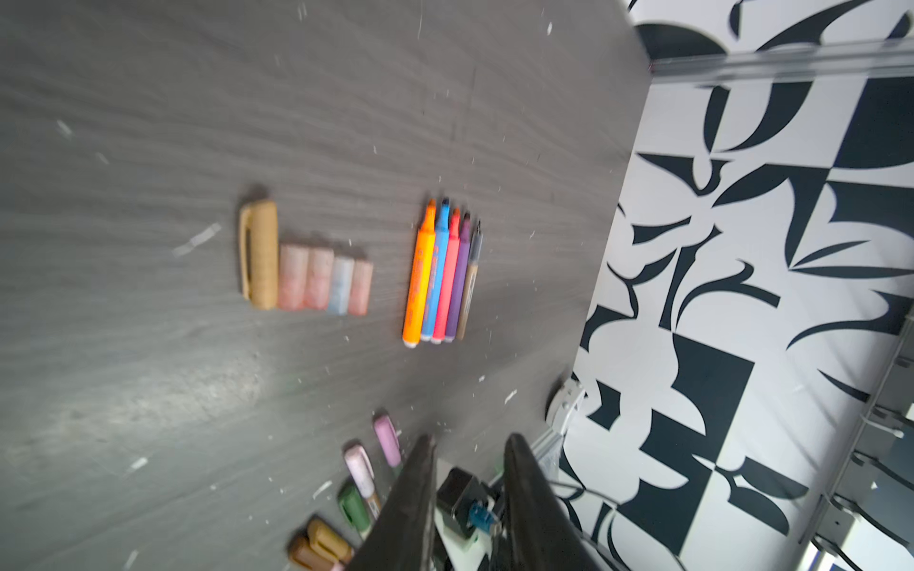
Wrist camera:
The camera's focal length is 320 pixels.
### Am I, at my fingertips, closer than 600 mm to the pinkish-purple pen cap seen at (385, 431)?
yes

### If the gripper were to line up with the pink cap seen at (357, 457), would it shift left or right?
left

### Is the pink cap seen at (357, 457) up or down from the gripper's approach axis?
down

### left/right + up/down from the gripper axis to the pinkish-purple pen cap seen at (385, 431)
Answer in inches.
left by 3.0 in, down by 6.9 in

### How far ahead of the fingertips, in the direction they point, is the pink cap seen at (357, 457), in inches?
4.7 in

